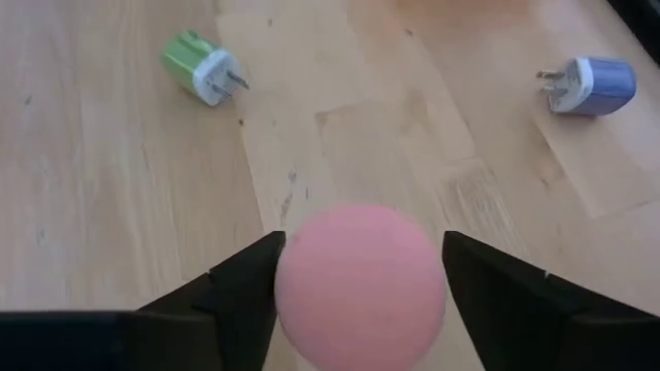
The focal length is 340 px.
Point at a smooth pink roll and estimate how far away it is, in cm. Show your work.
Position in the image: (361, 274)
Endpoints: (275, 288), (444, 288)
Apparent size = 444 - 275 = 169 px
Real size ≈ 4.4 cm
Distance from the camera = focal length * real size / apparent size = 340 * 4.4 / 169 = 8.9 cm
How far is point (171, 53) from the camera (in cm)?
19.1
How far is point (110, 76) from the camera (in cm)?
21.6
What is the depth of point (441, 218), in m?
0.19
